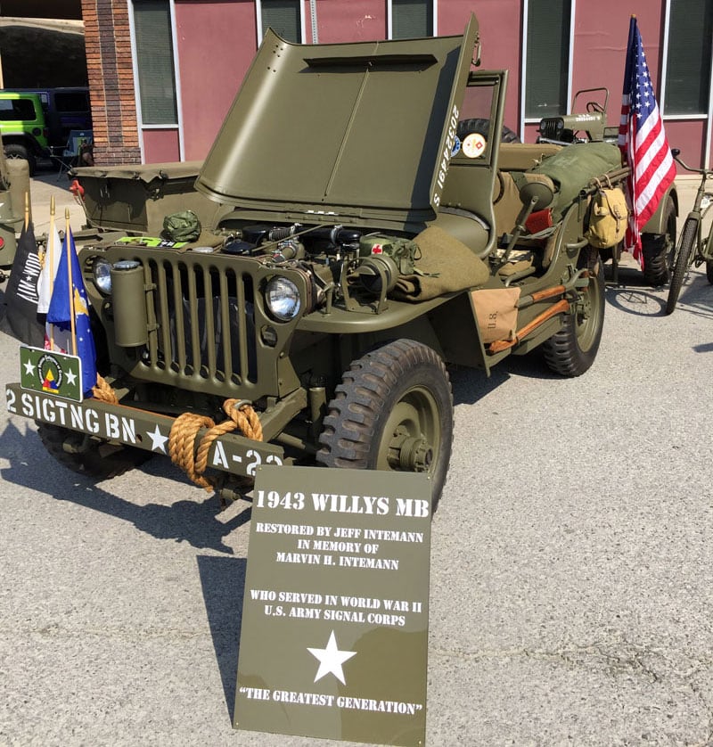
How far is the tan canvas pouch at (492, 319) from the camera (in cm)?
444.5
